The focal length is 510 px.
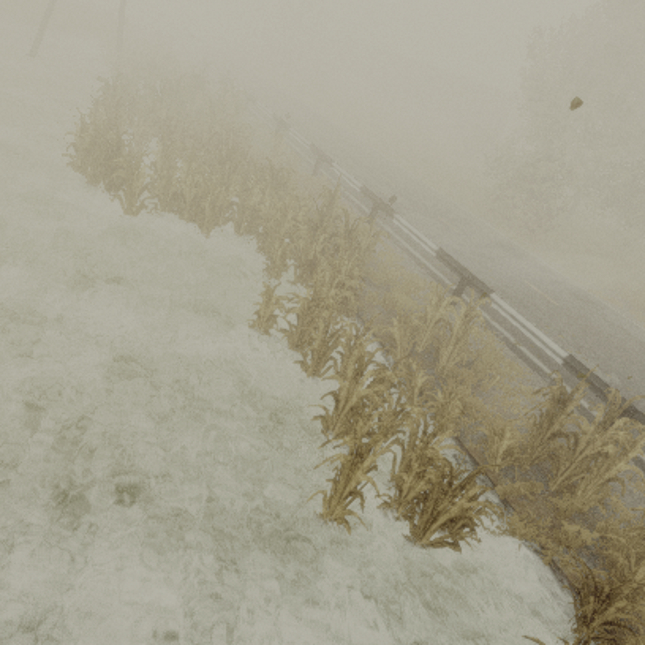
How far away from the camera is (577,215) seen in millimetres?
32946

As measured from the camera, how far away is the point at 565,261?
2274 centimetres

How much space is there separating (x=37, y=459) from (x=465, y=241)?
16.1 metres

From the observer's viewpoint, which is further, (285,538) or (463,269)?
(463,269)

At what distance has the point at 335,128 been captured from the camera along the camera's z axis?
3283 centimetres

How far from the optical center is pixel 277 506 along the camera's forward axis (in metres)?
6.65

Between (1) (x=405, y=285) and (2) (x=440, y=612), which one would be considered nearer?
(2) (x=440, y=612)

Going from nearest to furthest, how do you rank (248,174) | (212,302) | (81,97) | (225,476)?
(225,476) < (212,302) < (248,174) < (81,97)

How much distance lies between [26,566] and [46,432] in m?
1.97

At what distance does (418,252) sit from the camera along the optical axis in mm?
16164

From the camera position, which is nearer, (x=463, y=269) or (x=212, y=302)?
(x=212, y=302)

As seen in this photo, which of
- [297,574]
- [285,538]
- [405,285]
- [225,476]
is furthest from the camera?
[405,285]

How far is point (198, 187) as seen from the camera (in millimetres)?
12670

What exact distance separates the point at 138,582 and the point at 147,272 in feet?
23.6

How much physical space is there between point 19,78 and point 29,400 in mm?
19673

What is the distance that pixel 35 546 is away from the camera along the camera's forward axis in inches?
199

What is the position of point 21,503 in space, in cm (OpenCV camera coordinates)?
(-344, 207, 542)

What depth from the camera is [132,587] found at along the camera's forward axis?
5.04 m

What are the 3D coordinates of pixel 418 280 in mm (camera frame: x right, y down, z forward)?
(2589, -1102, 14251)

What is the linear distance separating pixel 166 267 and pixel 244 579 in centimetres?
761

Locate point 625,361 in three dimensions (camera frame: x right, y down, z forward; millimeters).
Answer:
(7744, 1050, 13477)

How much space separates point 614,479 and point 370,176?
60.5ft
